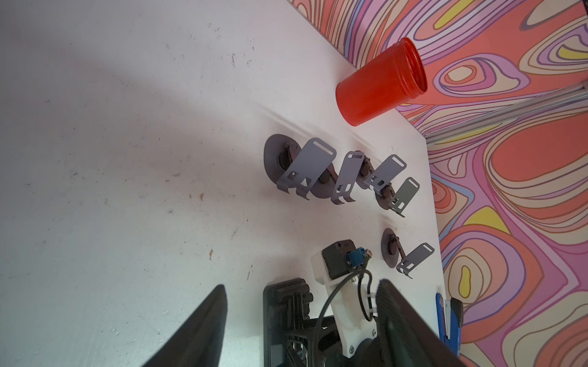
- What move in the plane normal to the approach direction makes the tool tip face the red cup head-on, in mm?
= 178 to the right, 68 up
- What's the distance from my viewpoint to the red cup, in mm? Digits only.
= 389
